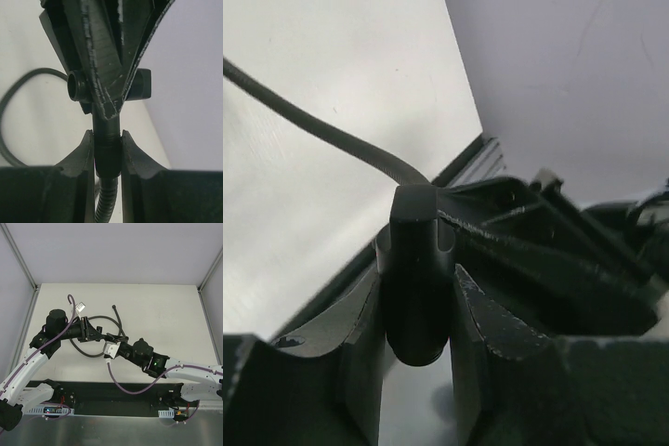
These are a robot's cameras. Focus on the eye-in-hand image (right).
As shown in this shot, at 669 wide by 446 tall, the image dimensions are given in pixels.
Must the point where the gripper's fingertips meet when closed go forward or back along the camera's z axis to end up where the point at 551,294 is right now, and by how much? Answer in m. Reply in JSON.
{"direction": "forward", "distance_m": 0.023}

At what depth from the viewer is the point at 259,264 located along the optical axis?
0.35m

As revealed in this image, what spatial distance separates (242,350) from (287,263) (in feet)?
1.22

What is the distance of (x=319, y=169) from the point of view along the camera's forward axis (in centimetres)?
41.4

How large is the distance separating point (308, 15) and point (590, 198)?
2.129 feet

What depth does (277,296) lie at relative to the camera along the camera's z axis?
361 millimetres

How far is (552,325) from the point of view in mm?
178

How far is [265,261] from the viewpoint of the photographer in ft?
1.15

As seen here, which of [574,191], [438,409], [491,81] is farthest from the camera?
[574,191]

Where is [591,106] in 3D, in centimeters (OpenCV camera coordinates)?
(27.8, -22.3, 71.7)

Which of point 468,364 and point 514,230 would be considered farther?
point 514,230

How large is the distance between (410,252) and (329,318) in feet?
0.10

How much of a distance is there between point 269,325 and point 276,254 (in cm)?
7.1

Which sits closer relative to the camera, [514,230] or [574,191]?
[514,230]

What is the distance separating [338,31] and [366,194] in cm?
20.6

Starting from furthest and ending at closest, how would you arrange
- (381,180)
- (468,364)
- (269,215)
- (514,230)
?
(381,180) > (269,215) > (514,230) > (468,364)

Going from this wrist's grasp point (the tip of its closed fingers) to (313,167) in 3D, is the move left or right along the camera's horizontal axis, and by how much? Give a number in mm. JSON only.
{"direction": "left", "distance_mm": 139}

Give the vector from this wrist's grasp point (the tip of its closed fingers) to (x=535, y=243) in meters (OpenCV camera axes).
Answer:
(0.056, -0.009, 0.037)

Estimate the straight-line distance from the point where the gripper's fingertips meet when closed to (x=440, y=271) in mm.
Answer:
36

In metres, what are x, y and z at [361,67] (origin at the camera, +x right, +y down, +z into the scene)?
(-0.113, -0.206, 0.478)

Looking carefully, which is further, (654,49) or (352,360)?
(654,49)

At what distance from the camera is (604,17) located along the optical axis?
0.63m

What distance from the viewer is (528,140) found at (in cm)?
80.4

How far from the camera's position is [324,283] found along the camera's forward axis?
16.29 inches

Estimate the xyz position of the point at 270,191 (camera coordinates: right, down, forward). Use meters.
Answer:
(-0.178, -0.032, 0.360)

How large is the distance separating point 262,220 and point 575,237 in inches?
11.76

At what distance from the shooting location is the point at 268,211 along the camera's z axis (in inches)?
14.01
